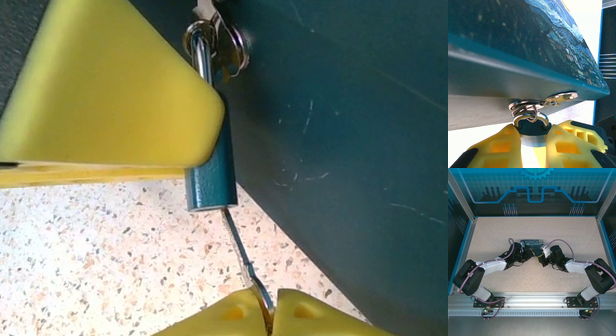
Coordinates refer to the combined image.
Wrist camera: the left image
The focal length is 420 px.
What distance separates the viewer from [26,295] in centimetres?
22.1

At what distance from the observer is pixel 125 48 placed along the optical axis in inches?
2.75

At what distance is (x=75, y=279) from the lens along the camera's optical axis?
0.214 metres

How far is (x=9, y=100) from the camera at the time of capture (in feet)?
0.208

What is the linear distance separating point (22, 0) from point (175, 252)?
0.486ft

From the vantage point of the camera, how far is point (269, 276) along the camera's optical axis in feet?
0.571

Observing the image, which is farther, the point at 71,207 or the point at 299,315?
the point at 71,207

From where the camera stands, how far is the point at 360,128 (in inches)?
3.01

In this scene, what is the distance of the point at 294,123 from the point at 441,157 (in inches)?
1.41

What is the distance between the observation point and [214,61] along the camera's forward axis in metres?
0.097

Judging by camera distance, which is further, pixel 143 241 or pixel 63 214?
pixel 63 214

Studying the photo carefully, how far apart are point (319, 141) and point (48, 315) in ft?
0.578

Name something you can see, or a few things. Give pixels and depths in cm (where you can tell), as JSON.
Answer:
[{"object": "padlock", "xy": [210, 182], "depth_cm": 8.8}, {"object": "thin grey key", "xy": [241, 246]}]

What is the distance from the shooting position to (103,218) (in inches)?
8.82

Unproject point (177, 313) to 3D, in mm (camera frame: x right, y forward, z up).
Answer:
(-19, 183, -62)

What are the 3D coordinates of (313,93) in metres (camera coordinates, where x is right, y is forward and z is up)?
(0.018, 0.083, 0.015)

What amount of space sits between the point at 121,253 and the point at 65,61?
158mm

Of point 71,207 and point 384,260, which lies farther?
point 71,207
